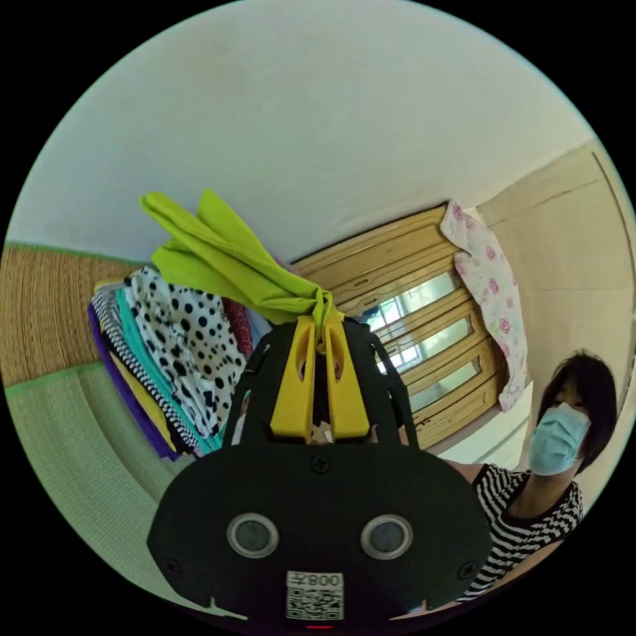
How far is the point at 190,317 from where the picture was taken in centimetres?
56.7

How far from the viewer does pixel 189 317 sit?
1.857 ft

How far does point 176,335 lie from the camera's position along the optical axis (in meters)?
0.482

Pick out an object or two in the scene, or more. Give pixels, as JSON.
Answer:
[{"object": "person", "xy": [529, 491]}, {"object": "light green short sleeve", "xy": [224, 259]}, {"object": "wooden cabinet", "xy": [417, 318]}]

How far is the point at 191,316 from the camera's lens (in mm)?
571
